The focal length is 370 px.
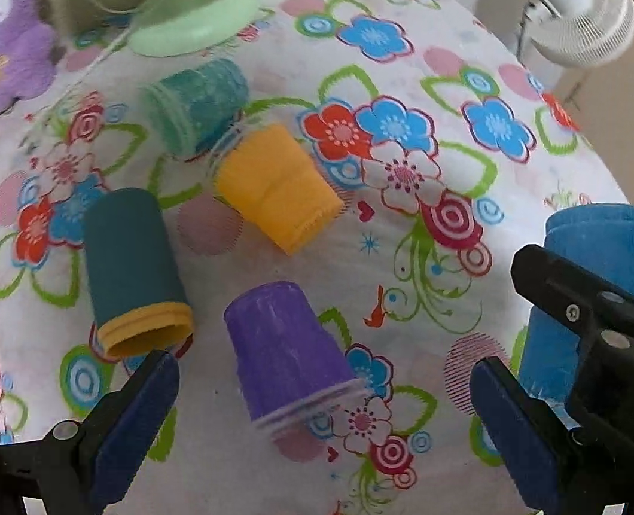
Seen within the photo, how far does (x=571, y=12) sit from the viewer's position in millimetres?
479

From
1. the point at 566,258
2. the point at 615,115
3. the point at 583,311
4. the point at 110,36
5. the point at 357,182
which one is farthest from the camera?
the point at 615,115

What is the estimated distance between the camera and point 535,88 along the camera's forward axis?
35.4cm

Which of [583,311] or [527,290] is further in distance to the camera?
[527,290]

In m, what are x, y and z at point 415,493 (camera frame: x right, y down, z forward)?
(0.069, 0.167, 0.214)

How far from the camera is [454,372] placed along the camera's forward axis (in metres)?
0.245

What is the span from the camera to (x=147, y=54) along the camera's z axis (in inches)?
13.65

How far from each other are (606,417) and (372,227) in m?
0.236

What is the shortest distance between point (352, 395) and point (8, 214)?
0.366 m

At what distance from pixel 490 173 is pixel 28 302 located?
1.422 ft

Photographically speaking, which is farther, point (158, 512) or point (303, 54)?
point (303, 54)

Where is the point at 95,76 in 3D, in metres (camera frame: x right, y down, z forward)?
(-0.263, -0.212, 0.339)

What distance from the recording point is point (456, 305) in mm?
262

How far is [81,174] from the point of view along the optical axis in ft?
0.961

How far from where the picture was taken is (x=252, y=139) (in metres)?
0.224

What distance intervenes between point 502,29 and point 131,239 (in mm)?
1036

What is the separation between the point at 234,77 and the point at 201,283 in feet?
0.561

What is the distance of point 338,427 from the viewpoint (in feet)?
0.758

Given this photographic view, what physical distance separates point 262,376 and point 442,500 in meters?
0.166

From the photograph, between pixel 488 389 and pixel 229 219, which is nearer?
pixel 488 389

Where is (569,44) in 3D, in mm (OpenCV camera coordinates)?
(506, -424, 514)

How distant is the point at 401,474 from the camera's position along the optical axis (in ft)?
0.721

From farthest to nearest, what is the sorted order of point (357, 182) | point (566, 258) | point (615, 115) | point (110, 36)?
point (615, 115) → point (110, 36) → point (357, 182) → point (566, 258)
